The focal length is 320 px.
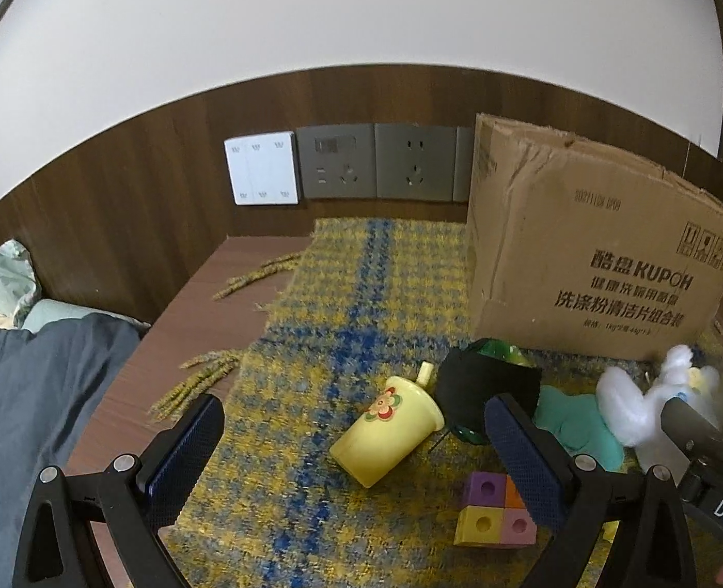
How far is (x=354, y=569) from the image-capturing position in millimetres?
112

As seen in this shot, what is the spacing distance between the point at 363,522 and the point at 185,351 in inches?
8.14

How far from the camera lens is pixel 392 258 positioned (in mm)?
327

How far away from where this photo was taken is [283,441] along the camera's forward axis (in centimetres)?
17.4

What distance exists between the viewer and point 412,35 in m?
0.259

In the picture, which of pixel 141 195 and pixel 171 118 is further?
pixel 141 195

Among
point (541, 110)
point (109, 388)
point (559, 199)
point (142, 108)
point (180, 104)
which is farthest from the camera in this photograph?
point (142, 108)

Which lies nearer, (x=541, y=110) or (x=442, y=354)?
(x=442, y=354)

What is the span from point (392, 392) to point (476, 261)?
132 millimetres

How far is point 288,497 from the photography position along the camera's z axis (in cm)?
14.5

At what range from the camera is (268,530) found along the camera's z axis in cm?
12.8

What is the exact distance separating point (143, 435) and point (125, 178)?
0.407 meters

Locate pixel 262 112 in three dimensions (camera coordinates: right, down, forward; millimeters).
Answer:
(-110, -204, 304)

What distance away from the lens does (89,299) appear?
1.960ft

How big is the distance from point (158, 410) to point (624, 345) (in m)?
0.372

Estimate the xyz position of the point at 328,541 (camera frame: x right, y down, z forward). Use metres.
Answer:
(-0.016, 0.125, 0.125)

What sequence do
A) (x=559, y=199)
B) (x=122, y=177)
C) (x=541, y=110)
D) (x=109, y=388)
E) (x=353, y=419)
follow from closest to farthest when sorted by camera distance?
(x=559, y=199) < (x=353, y=419) < (x=109, y=388) < (x=541, y=110) < (x=122, y=177)

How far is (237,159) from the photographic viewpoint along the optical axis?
1.089ft

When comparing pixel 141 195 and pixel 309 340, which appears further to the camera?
pixel 141 195

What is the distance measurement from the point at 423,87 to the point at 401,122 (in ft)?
0.149

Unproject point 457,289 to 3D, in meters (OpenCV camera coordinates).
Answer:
(0.089, -0.005, 0.286)

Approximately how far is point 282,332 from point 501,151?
0.202 meters

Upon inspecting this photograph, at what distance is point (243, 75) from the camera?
1.007 ft
